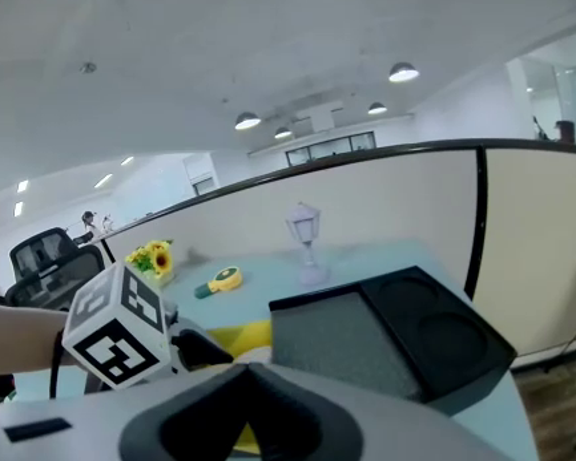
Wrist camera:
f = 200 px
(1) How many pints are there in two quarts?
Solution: There are four pints in two quarts.
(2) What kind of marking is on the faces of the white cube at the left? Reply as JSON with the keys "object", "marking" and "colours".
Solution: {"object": "cube", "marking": "square fiducial marker patterns", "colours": ["black", "white"]}
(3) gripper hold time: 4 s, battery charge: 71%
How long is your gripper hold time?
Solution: Your gripper hold time is 4 seconds.
(4) In this picture, how far from the camera is the spot at (127, 109) (metres)? Answer in a sentence.
Solution: The spot at (127, 109) appears at a camera distance of 2.56 meters.
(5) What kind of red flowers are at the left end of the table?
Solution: They're yellow sunflowers, not red.
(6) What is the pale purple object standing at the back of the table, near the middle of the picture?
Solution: A small lamppost-style lantern
(7) Work out how far the spot at (146, 93) is from the camera's viewpoint. Use metres. Answer in a sentence.
Solution: Seen from the camera, the spot at (146, 93) lies at a depth of 2.80 meters.
(8) Camera distance of the point located at (382, 331) (metres)? Answer in a sentence.
Solution: The point located at (382, 331) has a depth from the camera of 0.23 meters.
